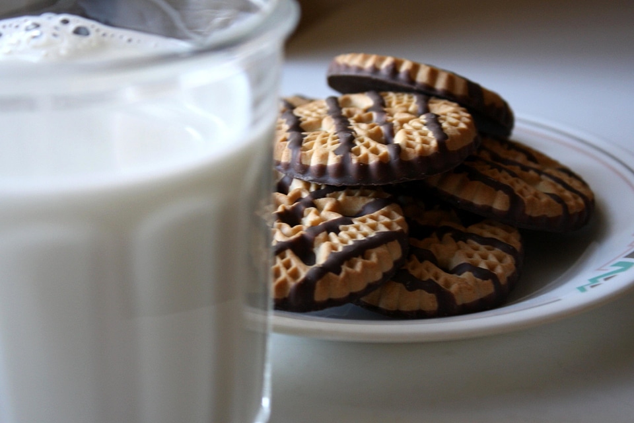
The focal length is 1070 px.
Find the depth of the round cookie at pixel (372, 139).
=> 12.6 inches.
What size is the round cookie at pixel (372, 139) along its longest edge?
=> 2.4 inches.
